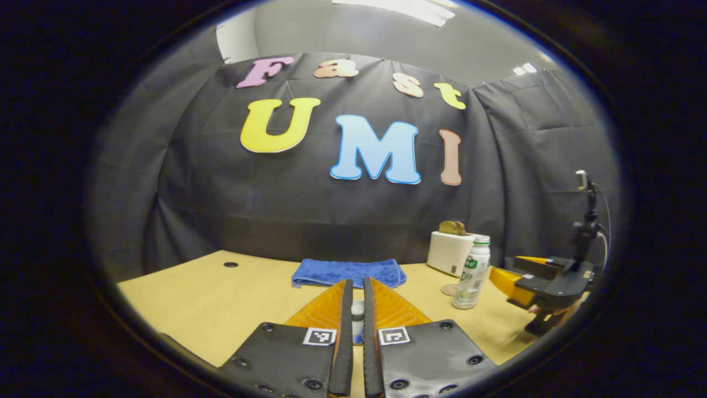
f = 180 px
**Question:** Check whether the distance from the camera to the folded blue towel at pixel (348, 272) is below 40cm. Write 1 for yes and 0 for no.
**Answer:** 0

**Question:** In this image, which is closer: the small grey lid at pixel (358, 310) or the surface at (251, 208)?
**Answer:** small grey lid at pixel (358, 310)

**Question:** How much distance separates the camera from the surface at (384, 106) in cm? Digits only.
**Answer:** 79.6

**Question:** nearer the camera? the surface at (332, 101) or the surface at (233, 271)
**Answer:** surface at (233, 271)

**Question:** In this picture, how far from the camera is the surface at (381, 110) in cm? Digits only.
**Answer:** 79.0

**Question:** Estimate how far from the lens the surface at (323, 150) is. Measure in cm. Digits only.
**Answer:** 72.6

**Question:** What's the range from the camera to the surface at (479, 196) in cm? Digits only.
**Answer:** 82.8

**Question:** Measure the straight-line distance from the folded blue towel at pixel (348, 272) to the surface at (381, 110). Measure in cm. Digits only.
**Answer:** 86.7

